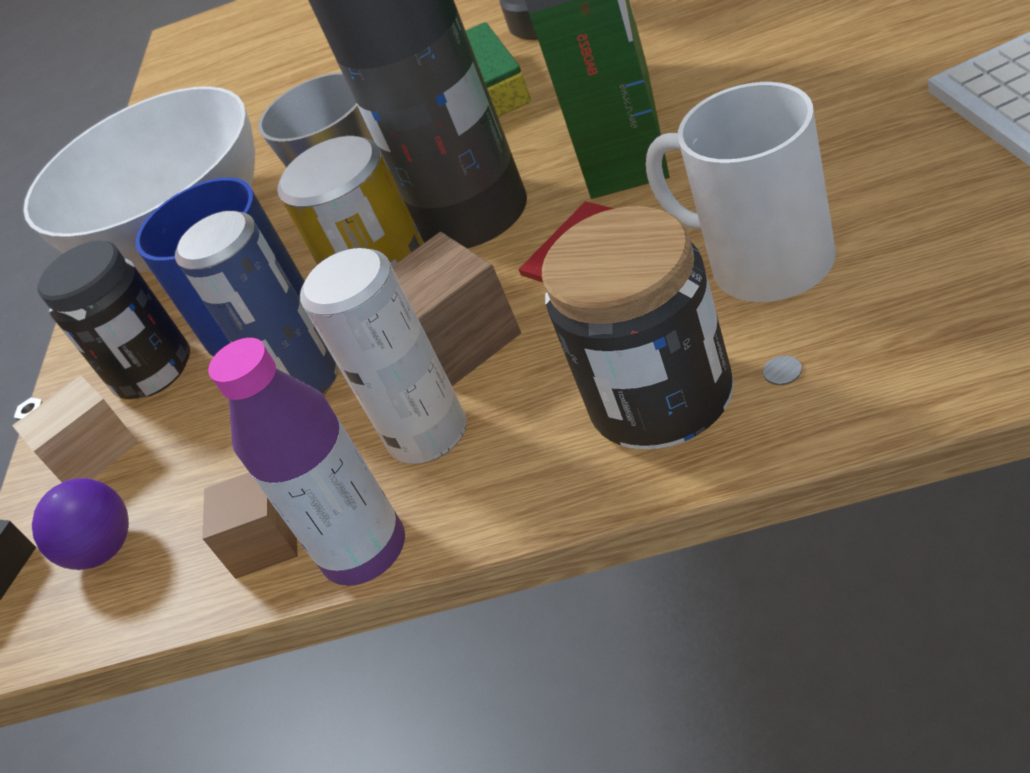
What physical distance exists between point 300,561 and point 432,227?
0.278 metres

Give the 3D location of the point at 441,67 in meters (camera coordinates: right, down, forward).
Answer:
(-0.048, -0.208, 0.751)

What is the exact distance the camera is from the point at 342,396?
770 mm

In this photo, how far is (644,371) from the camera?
0.600 m

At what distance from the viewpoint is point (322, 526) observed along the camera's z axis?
613 millimetres

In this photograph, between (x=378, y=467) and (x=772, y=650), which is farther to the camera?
(x=772, y=650)

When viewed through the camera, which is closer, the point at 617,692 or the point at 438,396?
the point at 438,396

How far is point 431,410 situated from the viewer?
67.3 centimetres

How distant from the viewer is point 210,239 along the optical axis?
0.698 m

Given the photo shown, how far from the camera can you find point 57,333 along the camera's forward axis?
3.081 feet

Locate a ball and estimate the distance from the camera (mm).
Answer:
(80, 524), 691 mm

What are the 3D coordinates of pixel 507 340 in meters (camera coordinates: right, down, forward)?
(-0.005, -0.030, 0.751)

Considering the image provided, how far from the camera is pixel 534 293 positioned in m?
0.782

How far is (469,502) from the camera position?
66.7cm

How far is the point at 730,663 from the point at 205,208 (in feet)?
2.590

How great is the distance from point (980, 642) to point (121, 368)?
0.921 metres

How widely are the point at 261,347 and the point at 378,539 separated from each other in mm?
136

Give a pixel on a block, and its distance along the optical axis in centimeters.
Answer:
(75,432), 77.1 centimeters
